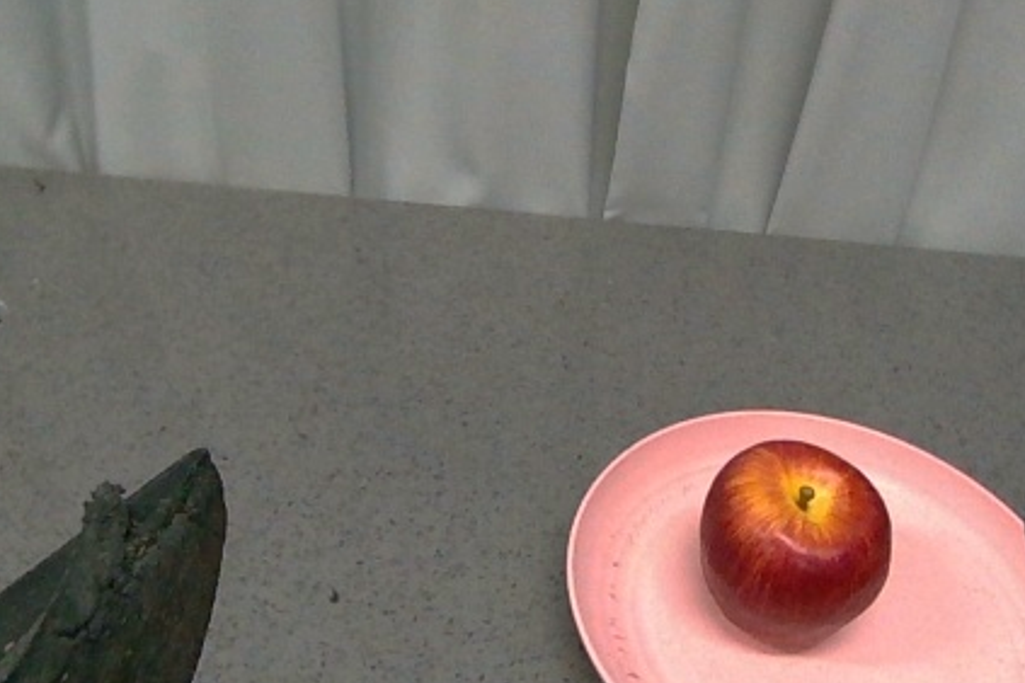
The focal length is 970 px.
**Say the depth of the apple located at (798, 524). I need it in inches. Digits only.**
15.4

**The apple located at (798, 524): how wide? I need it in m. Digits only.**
0.076

